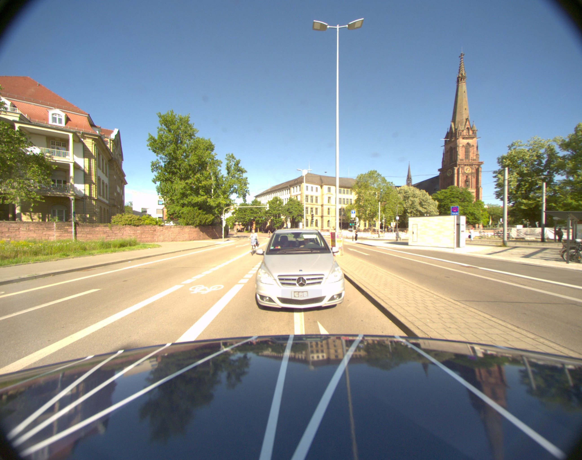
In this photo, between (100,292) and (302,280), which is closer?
(302,280)

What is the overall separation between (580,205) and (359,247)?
141 ft

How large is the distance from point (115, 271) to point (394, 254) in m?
15.7

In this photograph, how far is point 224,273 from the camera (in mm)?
8365

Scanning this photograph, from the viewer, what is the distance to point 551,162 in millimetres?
40071

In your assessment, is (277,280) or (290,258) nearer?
(277,280)

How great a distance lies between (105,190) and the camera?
1426 inches

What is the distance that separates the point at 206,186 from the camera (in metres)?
31.7

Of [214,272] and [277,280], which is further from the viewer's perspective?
[214,272]

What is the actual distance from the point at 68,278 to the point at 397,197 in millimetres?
68183

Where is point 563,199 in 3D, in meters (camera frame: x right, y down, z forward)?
(46.24, -5.65, 34.89)

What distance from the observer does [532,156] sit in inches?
1600

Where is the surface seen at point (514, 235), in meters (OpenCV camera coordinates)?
(35.11, 0.45, 32.20)

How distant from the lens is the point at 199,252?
16.8 metres

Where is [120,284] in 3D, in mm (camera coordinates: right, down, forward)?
(-5853, 1755, 6953)

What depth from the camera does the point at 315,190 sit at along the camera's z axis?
261 feet

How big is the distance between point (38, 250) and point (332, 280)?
54.7 ft

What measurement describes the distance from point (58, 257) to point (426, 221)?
26.4 meters

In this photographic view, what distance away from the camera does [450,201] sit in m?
78.1

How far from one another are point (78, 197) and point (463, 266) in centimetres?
4215

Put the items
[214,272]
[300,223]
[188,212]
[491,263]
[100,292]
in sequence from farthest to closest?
[300,223]
[188,212]
[491,263]
[214,272]
[100,292]

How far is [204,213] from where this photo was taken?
104ft

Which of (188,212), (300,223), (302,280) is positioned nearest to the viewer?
(302,280)
